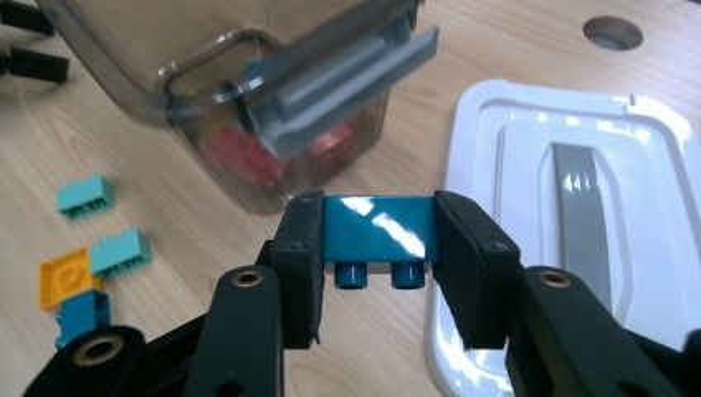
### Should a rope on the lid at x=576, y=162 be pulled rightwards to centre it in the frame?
No.

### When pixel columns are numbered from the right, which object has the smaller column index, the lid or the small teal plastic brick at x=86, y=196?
The lid.

